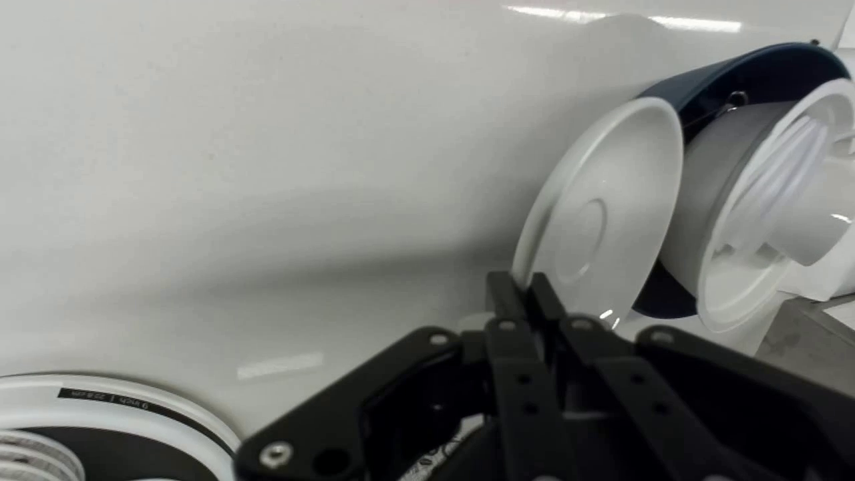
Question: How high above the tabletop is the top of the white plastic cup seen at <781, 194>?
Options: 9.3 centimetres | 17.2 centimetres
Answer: 9.3 centimetres

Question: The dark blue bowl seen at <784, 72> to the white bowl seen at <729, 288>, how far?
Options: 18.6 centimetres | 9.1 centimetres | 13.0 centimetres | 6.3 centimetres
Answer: 13.0 centimetres

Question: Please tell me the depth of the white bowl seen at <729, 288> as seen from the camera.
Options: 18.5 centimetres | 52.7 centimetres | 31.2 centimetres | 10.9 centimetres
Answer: 31.2 centimetres

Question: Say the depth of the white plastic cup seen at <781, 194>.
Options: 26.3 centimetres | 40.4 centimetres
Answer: 26.3 centimetres

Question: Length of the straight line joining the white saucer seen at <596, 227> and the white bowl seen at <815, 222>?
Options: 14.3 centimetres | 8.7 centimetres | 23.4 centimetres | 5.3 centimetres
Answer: 14.3 centimetres

